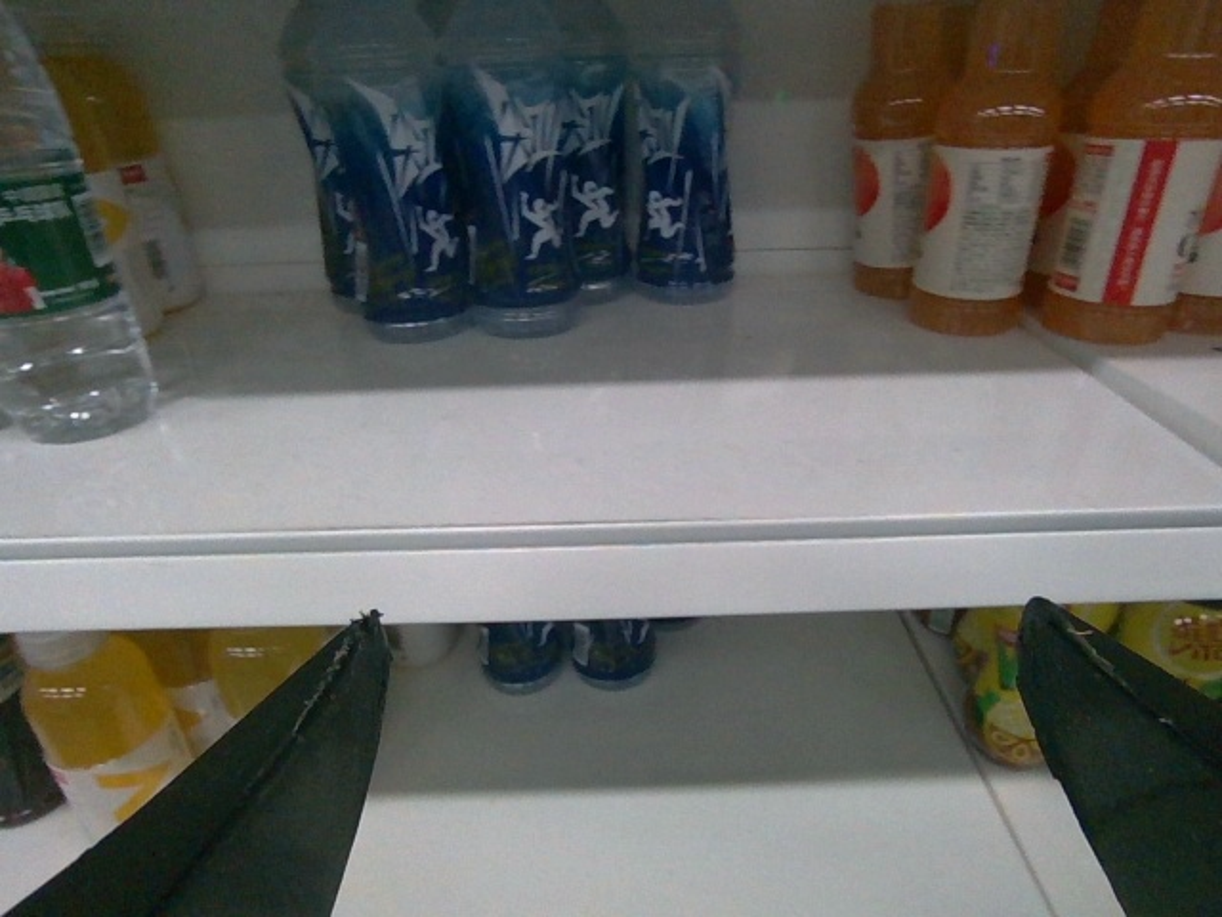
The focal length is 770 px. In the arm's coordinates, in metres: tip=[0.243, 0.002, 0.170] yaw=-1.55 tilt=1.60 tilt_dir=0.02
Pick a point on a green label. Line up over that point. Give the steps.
Green label: at (58, 268)
Where the gripper would land: below the picture
Offset right in the picture ≈ -0.253 m
Offset up in the picture ≈ 0.256 m
Picture right, in the arm's axes = (cos(yaw), sin(yaw)) = (cos(-1.55), sin(-1.55)) = (0.021, -1.000)
Picture up, in the arm's axes = (-sin(yaw), cos(yaw)) = (1.000, 0.021)
Move = offset right × picture right + offset up × picture up = -0.253 × (0.021, -1.000) + 0.256 × (1.000, 0.021) = (0.251, 0.258) m
Goal = tip + move = (0.243, 0.002) + (0.251, 0.258) = (0.494, 0.260) m
Length of the move = √(0.251² + 0.258²) = 0.360 m
Lined up already (within 0.02 m)? 0.360 ≥ 0.02, so no
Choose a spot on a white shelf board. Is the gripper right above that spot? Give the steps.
White shelf board: at (631, 461)
Where the gripper would land: below the picture
Offset right in the picture ≈ -0.007 m
Offset up in the picture ≈ 0.220 m
Picture right, in the arm's axes = (cos(yaw), sin(yaw)) = (cos(-1.55), sin(-1.55)) = (0.021, -1.000)
Picture up, in the arm's axes = (-sin(yaw), cos(yaw)) = (1.000, 0.021)
Move = offset right × picture right + offset up × picture up = -0.007 × (0.021, -1.000) + 0.220 × (1.000, 0.021) = (0.220, 0.012) m
Goal = tip + move = (0.243, 0.002) + (0.220, 0.012) = (0.463, 0.014) m
Length of the move = √(0.220² + 0.012²) = 0.220 m
Lined up (within 0.02 m)? 0.220 ≥ 0.02, so no
